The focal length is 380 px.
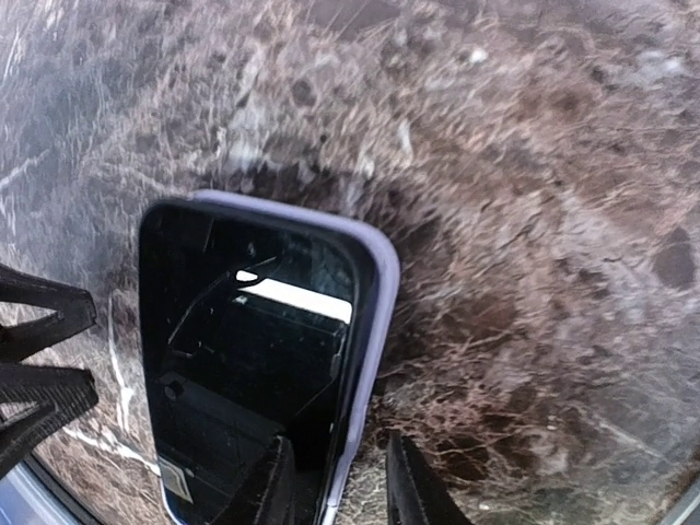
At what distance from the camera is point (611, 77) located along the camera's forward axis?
0.074m

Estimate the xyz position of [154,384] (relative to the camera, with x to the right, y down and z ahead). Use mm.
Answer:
(-63, 41, 113)

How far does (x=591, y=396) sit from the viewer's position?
85 millimetres

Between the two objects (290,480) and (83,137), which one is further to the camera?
(83,137)

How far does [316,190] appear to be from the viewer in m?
0.106

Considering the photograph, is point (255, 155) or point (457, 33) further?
point (255, 155)

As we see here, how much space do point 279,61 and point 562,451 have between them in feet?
0.485

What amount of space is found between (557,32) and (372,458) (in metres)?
0.139

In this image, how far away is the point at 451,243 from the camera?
0.095 metres

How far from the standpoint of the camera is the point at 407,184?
0.319 ft

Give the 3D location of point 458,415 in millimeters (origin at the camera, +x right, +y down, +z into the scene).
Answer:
(34, 44, 99)

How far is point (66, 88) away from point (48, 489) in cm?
32.3

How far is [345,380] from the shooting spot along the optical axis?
0.292 ft

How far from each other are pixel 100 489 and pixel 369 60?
0.275 metres

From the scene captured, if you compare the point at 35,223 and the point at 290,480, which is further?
the point at 35,223

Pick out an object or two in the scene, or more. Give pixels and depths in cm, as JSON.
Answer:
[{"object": "light purple phone case", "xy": [384, 275], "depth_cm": 8.7}]

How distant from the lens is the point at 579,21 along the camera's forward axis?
7.5cm

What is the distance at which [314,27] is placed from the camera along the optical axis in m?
0.101
